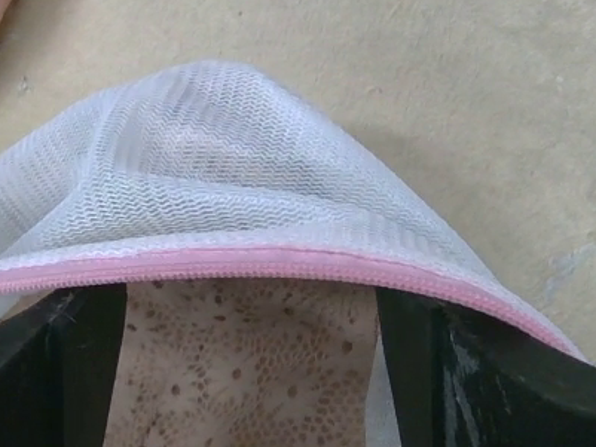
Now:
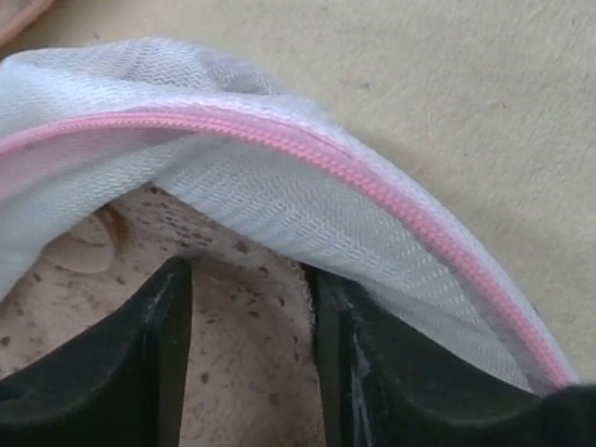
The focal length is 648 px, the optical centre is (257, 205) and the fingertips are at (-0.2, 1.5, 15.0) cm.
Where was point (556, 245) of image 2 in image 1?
[440, 198]
